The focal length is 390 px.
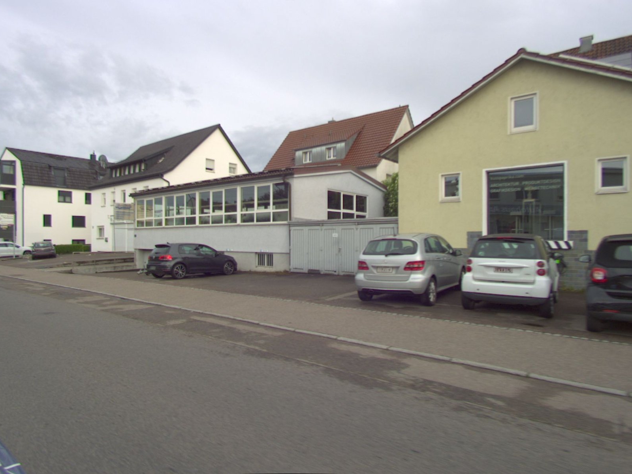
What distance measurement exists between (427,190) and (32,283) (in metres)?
16.9

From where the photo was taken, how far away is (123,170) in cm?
3966

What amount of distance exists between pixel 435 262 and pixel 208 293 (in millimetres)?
6674

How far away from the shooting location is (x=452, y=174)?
1274cm

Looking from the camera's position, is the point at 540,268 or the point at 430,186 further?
the point at 430,186

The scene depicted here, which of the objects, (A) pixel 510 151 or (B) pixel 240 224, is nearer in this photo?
(A) pixel 510 151

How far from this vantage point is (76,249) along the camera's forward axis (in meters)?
37.9

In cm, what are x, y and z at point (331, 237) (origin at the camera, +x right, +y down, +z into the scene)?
(61, 1, 1564)

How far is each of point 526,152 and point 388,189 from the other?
12453 millimetres

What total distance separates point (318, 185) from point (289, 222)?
9.25ft

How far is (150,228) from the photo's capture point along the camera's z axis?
1033 inches

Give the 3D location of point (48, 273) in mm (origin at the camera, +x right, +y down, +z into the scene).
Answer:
(-15142, 2031, 21462)

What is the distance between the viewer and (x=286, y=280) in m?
15.3

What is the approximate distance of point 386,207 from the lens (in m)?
23.7

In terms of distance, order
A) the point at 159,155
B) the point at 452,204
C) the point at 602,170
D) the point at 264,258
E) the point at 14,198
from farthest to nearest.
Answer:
1. the point at 14,198
2. the point at 159,155
3. the point at 264,258
4. the point at 452,204
5. the point at 602,170

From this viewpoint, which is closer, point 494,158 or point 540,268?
point 540,268

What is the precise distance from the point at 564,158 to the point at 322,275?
8.78 m

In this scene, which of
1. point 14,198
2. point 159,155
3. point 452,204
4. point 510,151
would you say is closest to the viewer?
point 510,151

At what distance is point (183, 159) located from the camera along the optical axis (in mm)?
34093

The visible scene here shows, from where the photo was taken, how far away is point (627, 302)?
6.20 meters

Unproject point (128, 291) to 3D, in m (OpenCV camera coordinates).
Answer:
(-6.27, 1.77, 12.86)

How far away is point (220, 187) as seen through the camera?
2009 centimetres

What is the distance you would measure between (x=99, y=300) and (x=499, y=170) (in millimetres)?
12525
